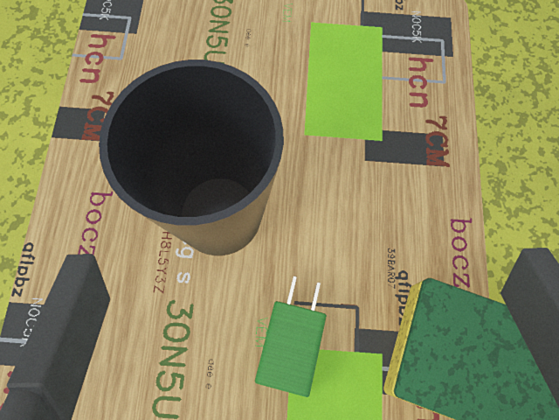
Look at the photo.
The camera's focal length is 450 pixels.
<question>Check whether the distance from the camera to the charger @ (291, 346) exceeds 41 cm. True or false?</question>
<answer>false</answer>
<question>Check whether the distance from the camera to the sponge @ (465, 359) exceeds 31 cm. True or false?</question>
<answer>false</answer>
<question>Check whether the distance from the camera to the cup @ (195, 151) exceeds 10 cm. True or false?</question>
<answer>true</answer>
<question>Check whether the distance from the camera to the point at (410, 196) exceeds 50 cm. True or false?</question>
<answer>false</answer>
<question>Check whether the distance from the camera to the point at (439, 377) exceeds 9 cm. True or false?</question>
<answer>true</answer>
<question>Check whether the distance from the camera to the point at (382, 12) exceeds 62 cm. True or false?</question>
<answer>false</answer>
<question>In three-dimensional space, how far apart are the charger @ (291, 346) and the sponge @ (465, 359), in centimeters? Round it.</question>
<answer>8 cm</answer>
